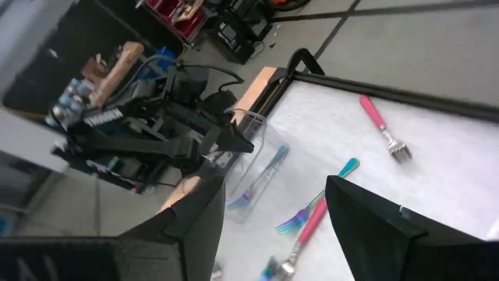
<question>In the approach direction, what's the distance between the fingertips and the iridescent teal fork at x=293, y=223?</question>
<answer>Approximately 31.3 cm.</answer>
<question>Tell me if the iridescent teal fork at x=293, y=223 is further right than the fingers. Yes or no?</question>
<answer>yes</answer>
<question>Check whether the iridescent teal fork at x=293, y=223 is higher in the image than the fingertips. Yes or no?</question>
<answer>No.</answer>
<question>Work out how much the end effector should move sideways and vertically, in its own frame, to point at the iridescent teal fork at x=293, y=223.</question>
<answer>Right 7.4 cm, then down 27.0 cm.</answer>
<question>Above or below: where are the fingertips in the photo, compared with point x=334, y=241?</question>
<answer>Above.</answer>
